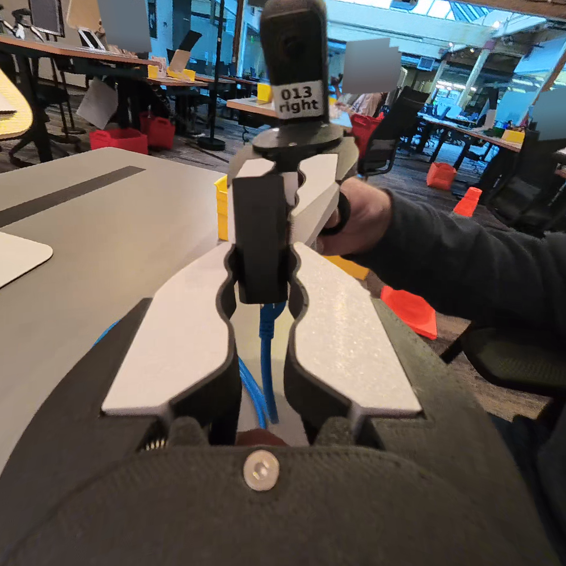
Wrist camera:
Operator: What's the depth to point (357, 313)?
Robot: Point (357, 313) sits about 8.9 centimeters away.
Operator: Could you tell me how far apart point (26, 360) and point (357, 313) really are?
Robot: ~32.5 centimeters
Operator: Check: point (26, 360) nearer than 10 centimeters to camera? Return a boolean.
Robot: False
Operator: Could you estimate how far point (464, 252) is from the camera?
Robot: It's about 31.6 centimeters away.
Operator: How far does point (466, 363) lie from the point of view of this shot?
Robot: Looks like 147.3 centimeters.
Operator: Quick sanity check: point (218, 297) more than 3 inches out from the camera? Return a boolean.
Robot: True
